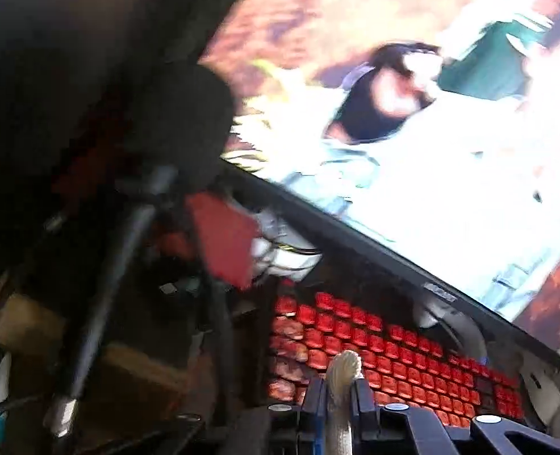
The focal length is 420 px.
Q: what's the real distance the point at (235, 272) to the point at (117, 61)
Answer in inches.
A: approx. 5.8 inches
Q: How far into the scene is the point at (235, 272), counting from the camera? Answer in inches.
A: approx. 10.2 inches
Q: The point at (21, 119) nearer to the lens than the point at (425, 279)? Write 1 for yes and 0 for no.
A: 1
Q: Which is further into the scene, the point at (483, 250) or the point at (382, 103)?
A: the point at (483, 250)
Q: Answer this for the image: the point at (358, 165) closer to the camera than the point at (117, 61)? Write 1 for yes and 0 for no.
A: 0
